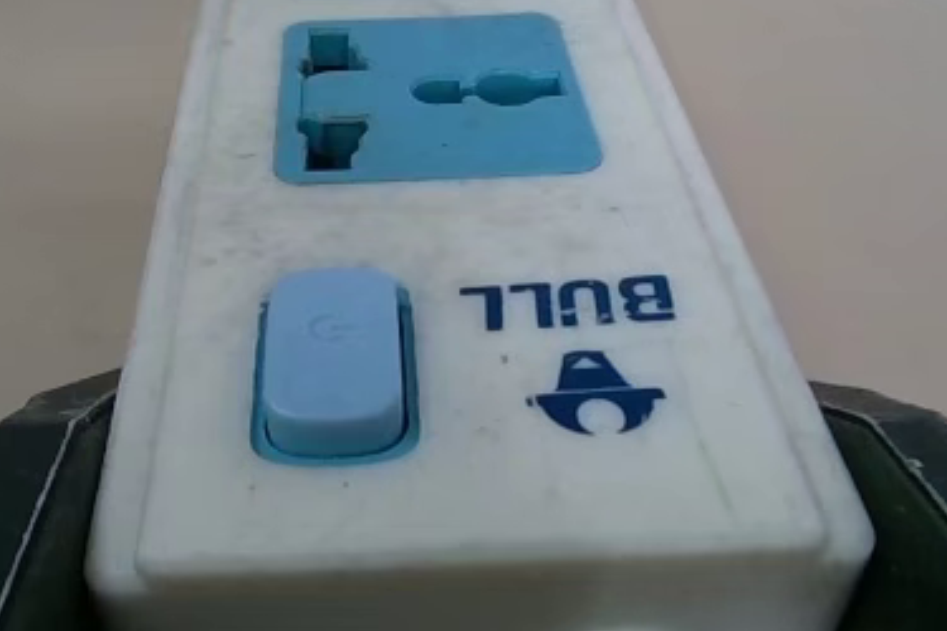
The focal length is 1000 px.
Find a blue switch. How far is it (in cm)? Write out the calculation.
Position in the image: (332, 384)
Edges: (261, 364), (407, 364)
Size in the image = 407 - 261 = 146 px
True size ≈ 1.1 cm
Depth = focal length × true size / size in the image = 1000 × 1.1 / 146 = 7.5 cm
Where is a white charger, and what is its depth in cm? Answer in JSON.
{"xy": [476, 473], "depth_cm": 7.0}
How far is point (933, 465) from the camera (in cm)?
6.9
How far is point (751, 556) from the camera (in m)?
0.066
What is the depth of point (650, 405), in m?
0.073
